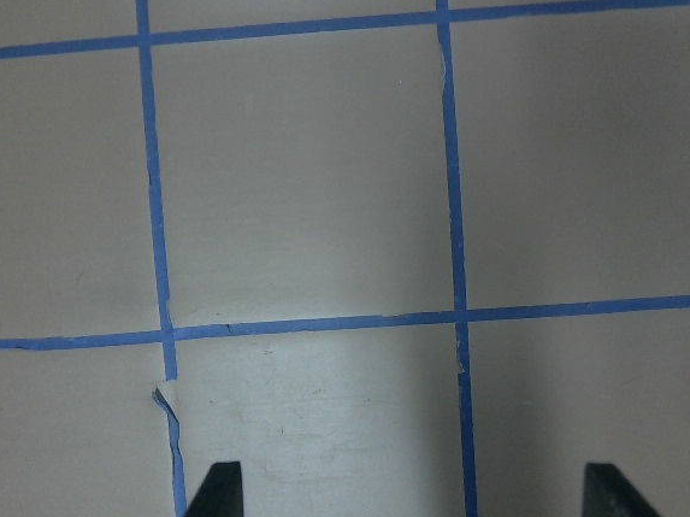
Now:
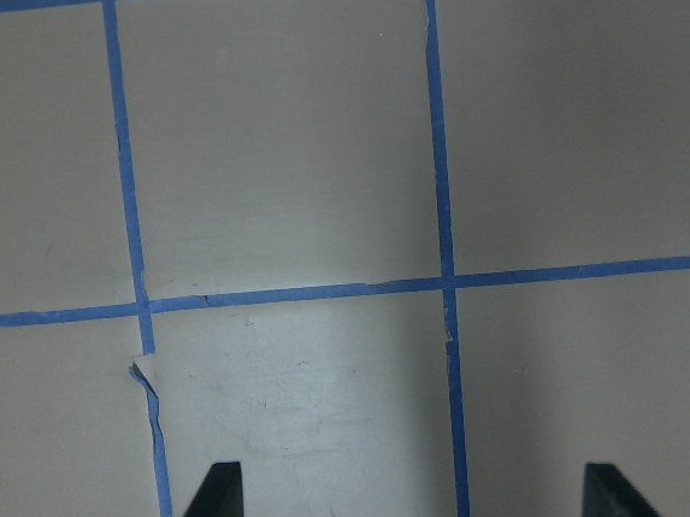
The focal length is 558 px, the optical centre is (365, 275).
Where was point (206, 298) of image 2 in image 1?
[228, 326]
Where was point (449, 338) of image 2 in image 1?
[461, 369]
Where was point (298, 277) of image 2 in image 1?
[316, 309]
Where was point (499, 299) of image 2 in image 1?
[509, 333]
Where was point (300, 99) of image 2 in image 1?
[323, 140]
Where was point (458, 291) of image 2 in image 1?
[470, 324]
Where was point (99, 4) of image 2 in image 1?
[136, 49]
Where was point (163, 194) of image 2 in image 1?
[190, 227]
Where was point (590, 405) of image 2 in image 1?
[597, 437]
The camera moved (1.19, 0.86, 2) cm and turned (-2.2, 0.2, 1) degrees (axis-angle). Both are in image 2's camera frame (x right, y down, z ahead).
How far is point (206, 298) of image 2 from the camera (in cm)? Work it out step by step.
Match in image 1: (228, 326)
Lens distortion: small
With the camera's turn undone = (228, 326) rotated by (2.2, -0.2, -1) degrees = (227, 307)
Disparity in x = 227 − 206 = 21 px
Pixels from centre = 227 − 365 = -138 px
Depth = (focal length × move right − pixels from centre × move ahead) / disparity = (558 × 1.19 − (-138) × 2) / 21 = (664.02 − (-276)) / 21 = 940.02 / 21 = 44.8 cm
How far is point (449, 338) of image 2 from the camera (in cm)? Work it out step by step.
Match in image 1: (461, 369)
Lens distortion: small
With the camera's turn undone = (461, 369) rotated by (2.2, -0.2, -1) degrees = (460, 345)
Disparity in x = 460 − 449 = 11 px
Pixels from centre = 460 − 365 = 95 px
Depth = (focal length × move right − pixels from centre × move ahead) / disparity = (558 × 1.19 − 95 × 2) / 11 = (664.02 − 190) / 11 = 474.02 / 11 = 43.1 cm
